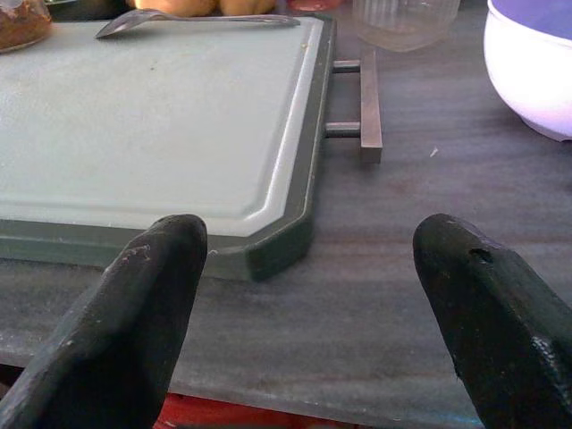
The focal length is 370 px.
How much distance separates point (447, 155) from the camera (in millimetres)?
197

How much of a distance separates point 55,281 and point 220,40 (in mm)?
219

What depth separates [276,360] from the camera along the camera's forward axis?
125mm

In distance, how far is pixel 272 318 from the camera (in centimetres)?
13.5

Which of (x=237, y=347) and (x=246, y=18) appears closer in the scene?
(x=237, y=347)

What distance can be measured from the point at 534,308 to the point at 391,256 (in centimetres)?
9.0

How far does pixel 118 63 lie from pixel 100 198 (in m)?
0.159

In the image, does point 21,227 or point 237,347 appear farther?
point 21,227

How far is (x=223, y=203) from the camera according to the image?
15.2cm

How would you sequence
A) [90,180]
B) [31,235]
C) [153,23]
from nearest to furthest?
[31,235] → [90,180] → [153,23]

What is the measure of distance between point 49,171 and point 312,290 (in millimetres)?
141

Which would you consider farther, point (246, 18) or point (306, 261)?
point (246, 18)

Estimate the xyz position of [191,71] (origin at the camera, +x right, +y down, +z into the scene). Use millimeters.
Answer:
(-68, -101, 247)

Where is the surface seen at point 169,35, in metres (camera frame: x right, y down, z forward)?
(-0.102, -0.155, 0.302)

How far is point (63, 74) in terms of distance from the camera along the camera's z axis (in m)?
0.260

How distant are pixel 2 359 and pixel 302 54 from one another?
0.780 ft

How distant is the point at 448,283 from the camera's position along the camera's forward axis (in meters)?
0.083

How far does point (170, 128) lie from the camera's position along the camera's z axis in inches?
7.76

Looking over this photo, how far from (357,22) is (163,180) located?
0.256 metres

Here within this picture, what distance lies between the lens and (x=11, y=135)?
203 millimetres

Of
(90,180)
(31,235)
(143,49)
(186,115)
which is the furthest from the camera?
(143,49)

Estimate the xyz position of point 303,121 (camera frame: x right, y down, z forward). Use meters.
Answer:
(0.007, -0.052, 0.193)

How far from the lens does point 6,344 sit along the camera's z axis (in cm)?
13.5
